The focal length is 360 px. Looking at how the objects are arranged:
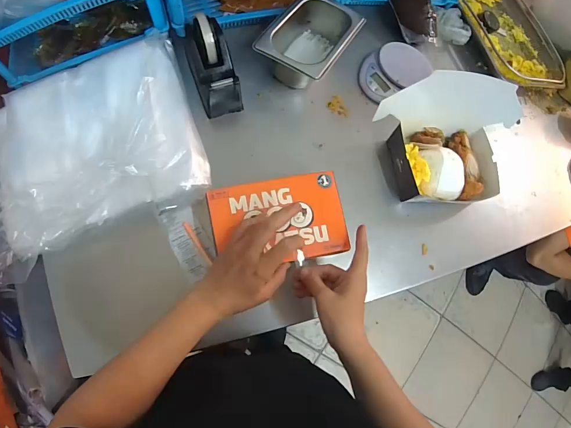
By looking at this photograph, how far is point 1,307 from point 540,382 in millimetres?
2492

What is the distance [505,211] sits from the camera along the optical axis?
59.5 centimetres

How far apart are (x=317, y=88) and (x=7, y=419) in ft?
2.85

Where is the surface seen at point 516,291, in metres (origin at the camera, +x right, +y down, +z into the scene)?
(1.173, 0.322, 1.499)

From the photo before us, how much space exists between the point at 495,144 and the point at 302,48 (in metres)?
0.42

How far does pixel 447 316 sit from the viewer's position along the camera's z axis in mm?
1423

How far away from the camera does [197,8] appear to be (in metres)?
0.61

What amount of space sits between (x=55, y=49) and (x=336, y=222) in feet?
1.91

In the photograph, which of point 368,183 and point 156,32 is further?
point 368,183

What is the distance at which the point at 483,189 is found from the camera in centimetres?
53.9

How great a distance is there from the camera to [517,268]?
1.12 meters

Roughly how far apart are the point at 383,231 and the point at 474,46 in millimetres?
529

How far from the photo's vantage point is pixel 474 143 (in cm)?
59.5

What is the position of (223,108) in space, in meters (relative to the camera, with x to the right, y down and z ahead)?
(-0.093, -0.168, 0.543)

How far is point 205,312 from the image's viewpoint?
39.3 cm

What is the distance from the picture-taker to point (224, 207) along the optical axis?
0.46 m

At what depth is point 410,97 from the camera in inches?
19.16

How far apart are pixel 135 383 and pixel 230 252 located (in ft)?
0.61

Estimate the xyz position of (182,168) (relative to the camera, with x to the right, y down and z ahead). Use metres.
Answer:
(-0.138, -0.065, 0.473)
